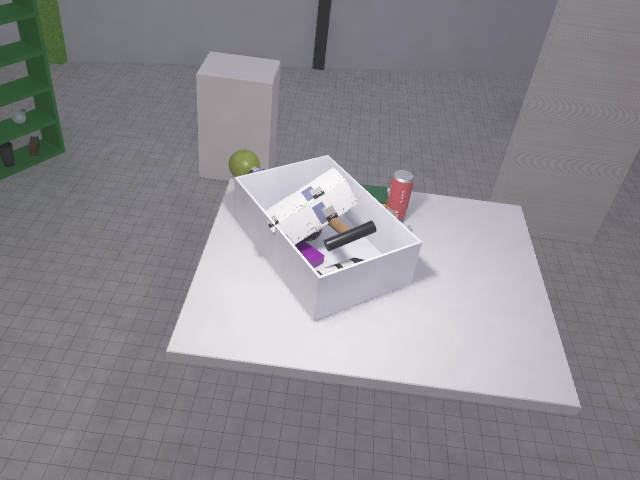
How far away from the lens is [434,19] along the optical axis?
3.901 metres

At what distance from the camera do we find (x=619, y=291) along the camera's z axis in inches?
99.08

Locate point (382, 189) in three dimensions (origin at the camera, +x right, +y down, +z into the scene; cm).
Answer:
(16.4, -13.3, 157.2)

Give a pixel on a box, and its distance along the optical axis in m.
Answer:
(312, 206), 1.283 m

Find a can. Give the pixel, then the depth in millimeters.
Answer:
[400, 194], 1458 millimeters

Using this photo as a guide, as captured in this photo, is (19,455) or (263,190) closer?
(263,190)

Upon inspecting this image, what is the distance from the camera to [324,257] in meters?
1.389

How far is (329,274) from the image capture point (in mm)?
1171

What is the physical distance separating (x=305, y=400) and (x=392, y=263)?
33.24 inches

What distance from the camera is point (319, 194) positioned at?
1284 millimetres

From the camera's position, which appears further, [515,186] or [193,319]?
[515,186]

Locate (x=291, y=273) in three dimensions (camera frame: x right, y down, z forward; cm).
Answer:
(-6.0, 7.1, 126.7)

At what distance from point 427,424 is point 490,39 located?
3.008 m

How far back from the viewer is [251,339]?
46.46 inches

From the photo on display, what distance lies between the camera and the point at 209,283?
1289 mm

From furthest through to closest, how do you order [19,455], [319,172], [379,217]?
1. [19,455]
2. [319,172]
3. [379,217]

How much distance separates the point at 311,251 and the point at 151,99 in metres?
2.396

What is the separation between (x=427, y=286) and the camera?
4.434 feet

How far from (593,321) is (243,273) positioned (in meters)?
1.640
